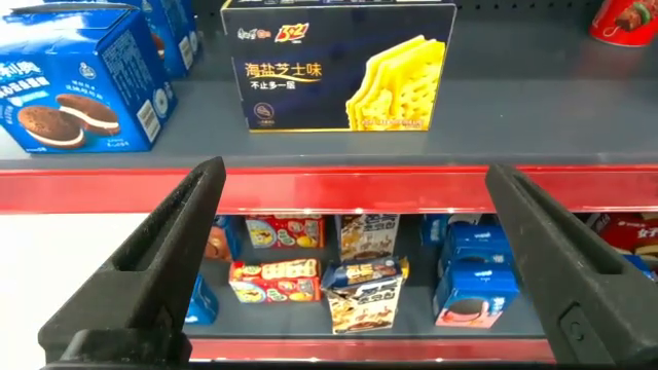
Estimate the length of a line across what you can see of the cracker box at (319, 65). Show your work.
Physical span ≈ 15.5 cm
Opposite edges: (233, 65), (442, 65)
Span in the image = 442 - 233 = 209 px
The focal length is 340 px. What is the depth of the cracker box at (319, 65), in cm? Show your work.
Distance from the camera = focal length × physical span / span in the image = 340 × 15.5 / 209 = 25.2 cm
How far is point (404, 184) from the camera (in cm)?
26.9
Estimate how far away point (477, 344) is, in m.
0.563
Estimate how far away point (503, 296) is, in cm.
49.2
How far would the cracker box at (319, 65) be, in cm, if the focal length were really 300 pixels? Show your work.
Distance from the camera = focal length × physical span / span in the image = 300 × 15.5 / 209 = 22.2 cm
